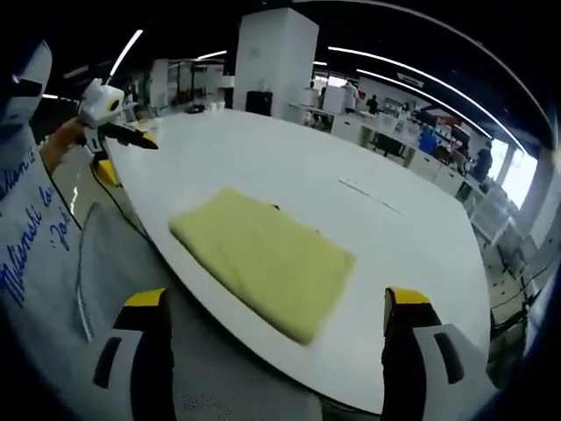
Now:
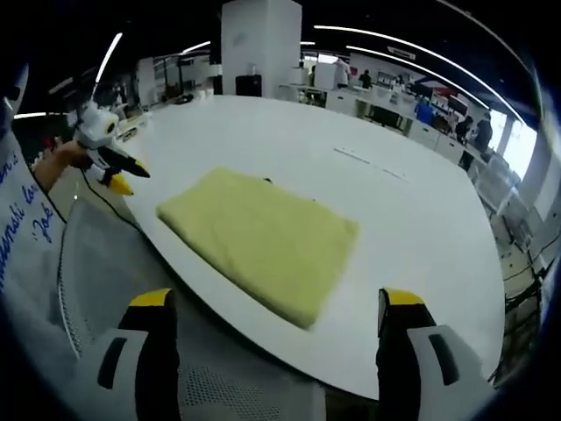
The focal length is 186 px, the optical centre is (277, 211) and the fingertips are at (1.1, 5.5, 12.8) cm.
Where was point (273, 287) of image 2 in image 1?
[277, 307]
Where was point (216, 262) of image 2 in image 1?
[226, 281]
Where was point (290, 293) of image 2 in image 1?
[291, 313]
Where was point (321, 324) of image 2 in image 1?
[318, 342]
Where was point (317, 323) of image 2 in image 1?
[315, 341]
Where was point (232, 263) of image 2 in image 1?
[241, 284]
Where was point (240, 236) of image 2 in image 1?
[249, 259]
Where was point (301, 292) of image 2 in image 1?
[300, 312]
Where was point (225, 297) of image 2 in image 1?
[234, 314]
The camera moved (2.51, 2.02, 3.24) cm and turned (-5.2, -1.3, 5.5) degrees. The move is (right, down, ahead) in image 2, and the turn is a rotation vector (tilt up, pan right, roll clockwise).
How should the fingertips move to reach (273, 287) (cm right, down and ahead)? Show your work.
Match in image 1: (277, 307)
Lens distortion: too large to triangulate
Depth ~ 24.0 cm
Right of the camera ~ -0.6 cm
Down from the camera ~ 10.4 cm
Offset = (right, down, depth) - fingertips = (-0.6, 10.4, 24.0) - (1.1, 5.5, 12.8) = (-1.7, 4.9, 11.2) cm
Between the fingers? no
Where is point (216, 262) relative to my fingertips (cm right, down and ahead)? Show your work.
Match in image 1: (226, 281)
Lens distortion: small
Corrected for the turn = (226, 281) rotated by (5.2, 1.3, -5.5) degrees = (238, 266)
Parallax in x = 238 - 216 = 22 px
Pixels from centre = 238 - 277 = -39 px
Depth = (focal length * move right - pixels from centre * move ahead) / parallax = (186 * 2.51 - (-39) * 3.24) / 22 = (466.86 - (-126.36)) / 22 = 593.22 / 22 = 27.0 cm
Right of the camera ~ -9.5 cm
Down from the camera ~ 8.0 cm
Offset = (right, down, depth) - fingertips = (-9.5, 8.0, 27.0) - (1.1, 5.5, 12.8) = (-10.6, 2.5, 14.2) cm
Between the fingers? no
